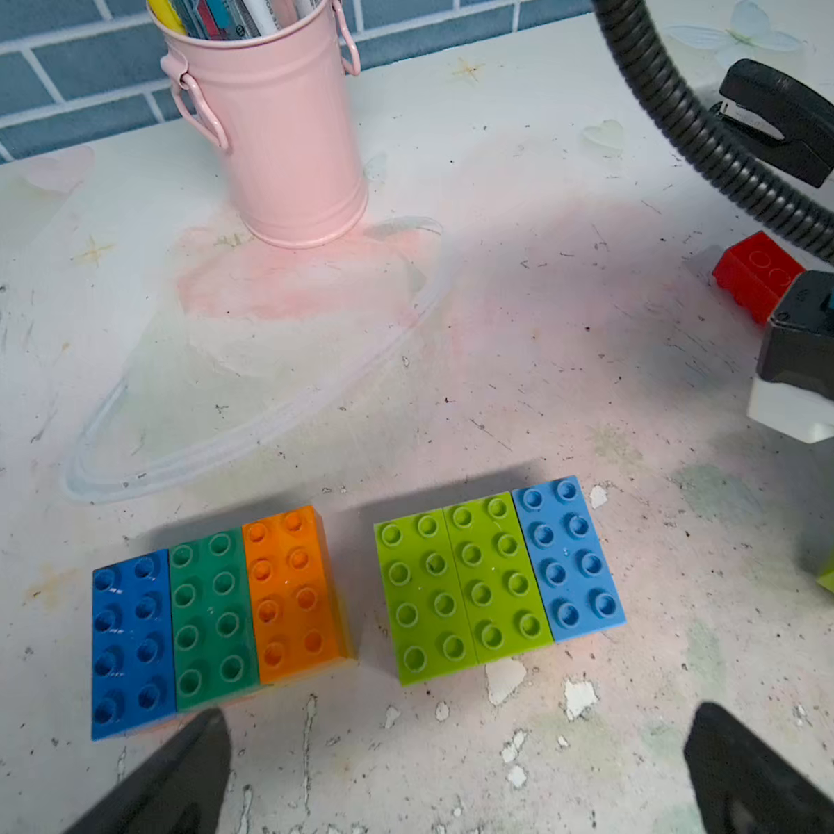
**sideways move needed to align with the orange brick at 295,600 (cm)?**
left 6.7cm

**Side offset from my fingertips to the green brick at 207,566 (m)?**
left 0.109m

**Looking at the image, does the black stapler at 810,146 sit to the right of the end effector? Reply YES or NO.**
YES

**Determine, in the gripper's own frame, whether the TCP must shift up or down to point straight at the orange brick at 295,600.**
down

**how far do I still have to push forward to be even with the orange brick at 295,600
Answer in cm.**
8.3cm

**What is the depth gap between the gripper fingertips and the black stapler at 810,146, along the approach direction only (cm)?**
32.5cm

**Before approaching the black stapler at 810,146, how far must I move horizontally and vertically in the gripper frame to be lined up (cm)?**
right 25.0cm / up 11.6cm

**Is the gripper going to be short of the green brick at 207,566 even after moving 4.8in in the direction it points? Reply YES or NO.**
NO

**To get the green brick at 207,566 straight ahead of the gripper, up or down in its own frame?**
down

